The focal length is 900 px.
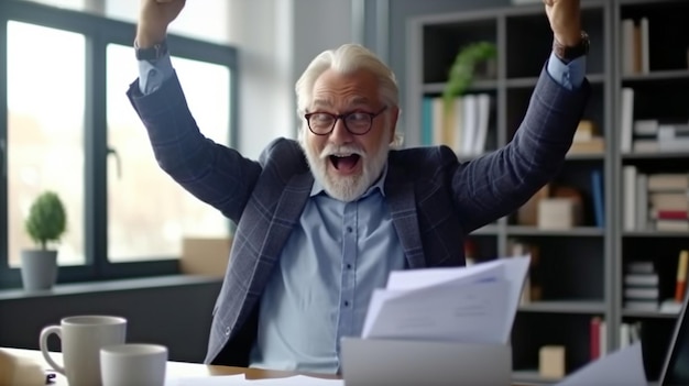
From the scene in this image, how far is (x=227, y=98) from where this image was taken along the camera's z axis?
461cm

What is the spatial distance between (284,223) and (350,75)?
1.22ft

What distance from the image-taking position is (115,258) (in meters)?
3.98

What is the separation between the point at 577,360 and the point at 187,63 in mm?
2262

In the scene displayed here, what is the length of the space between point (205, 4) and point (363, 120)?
96.7 inches

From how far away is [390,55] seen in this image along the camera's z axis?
14.4ft

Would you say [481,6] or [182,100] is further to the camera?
[481,6]

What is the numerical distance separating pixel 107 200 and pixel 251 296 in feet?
7.13

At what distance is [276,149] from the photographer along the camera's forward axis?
2121 mm

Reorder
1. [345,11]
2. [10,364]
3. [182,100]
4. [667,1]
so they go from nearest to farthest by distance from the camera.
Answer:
1. [10,364]
2. [182,100]
3. [667,1]
4. [345,11]

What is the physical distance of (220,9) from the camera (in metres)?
4.36

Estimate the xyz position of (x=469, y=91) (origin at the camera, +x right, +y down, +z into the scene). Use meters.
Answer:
(0.55, -0.45, 4.00)

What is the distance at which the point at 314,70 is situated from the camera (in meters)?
2.08

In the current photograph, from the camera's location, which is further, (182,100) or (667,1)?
(667,1)

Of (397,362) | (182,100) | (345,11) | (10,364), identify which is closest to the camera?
(397,362)

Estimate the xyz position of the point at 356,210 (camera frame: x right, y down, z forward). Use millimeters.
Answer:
(26, 39, 2012)

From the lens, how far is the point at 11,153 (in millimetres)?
3525

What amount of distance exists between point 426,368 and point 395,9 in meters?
3.46

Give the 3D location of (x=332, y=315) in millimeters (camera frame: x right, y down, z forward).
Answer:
(-24, 256, 1891)

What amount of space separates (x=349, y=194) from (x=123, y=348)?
878mm

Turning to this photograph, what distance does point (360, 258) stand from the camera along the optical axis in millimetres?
1938

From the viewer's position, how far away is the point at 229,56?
14.9 ft

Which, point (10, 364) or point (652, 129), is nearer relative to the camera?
point (10, 364)
